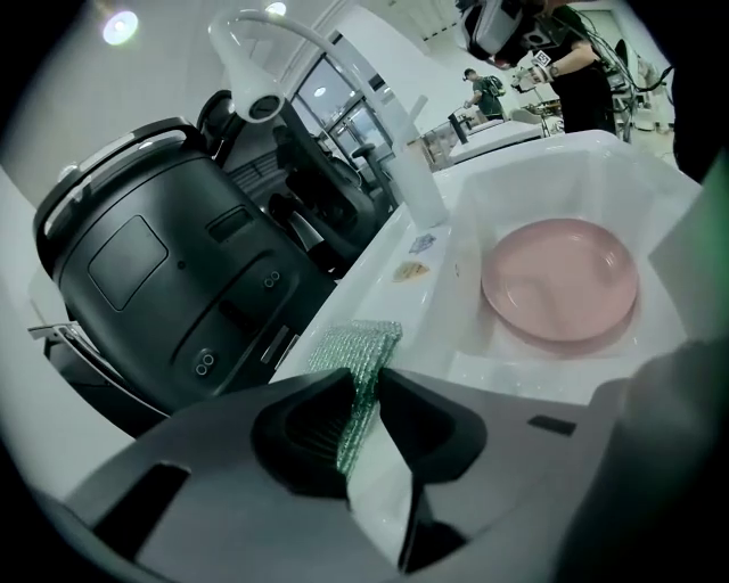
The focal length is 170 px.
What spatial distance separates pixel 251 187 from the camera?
20.29 inches

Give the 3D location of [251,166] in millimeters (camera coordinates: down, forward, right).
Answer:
(-414, 456, -385)

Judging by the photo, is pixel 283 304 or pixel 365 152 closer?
pixel 283 304

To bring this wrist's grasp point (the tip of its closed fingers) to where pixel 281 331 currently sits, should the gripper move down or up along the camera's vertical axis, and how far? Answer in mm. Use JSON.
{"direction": "down", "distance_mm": 54}

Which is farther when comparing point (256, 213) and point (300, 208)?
point (300, 208)

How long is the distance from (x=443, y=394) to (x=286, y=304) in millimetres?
405

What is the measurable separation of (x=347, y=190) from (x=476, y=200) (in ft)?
1.402

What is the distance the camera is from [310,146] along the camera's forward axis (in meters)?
0.445

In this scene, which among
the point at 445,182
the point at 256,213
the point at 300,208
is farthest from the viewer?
the point at 300,208

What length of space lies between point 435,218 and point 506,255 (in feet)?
0.649

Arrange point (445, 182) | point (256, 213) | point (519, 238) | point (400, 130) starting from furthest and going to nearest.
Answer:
point (256, 213), point (445, 182), point (519, 238), point (400, 130)

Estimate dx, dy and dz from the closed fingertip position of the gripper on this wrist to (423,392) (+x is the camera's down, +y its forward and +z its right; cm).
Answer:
(-0.6, -4.2, 1.9)

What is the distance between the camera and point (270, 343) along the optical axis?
350 mm

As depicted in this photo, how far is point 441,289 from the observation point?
0.170 m

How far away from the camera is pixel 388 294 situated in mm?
185

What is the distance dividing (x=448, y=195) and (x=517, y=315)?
24.7cm

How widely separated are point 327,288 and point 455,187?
419 mm

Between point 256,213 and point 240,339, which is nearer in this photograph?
point 240,339

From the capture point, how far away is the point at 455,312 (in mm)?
185

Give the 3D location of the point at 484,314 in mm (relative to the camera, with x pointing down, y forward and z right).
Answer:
(44, 234, 190)

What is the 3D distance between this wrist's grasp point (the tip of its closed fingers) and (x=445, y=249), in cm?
16.0

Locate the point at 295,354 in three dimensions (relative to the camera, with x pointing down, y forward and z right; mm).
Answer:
(71, 164, -70)

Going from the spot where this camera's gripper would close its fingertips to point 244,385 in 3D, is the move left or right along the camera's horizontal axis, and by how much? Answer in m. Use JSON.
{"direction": "left", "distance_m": 0.256}

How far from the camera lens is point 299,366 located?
0.502ft

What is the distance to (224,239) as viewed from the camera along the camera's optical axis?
1.021ft

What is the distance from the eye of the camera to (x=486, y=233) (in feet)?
1.045

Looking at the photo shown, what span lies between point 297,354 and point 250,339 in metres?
0.240
